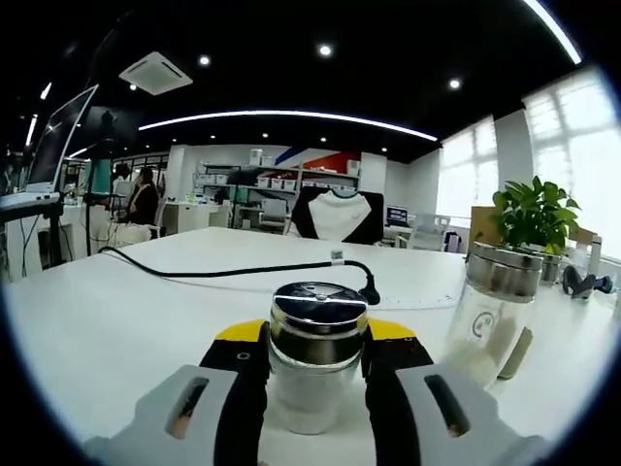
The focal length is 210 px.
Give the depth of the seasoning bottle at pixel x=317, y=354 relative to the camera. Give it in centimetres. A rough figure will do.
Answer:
Roughly 8 cm from the viewpoint.
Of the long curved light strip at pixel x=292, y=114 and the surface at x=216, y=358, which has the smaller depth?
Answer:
It's the surface at x=216, y=358.
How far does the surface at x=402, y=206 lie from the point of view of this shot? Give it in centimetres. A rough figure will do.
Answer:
493 cm.
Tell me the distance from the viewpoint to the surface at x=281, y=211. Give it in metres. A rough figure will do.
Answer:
Somewhere near 4.32 m.
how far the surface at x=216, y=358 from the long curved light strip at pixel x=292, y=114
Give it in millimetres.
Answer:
Around 3934 mm.
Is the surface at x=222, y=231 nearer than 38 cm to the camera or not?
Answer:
no
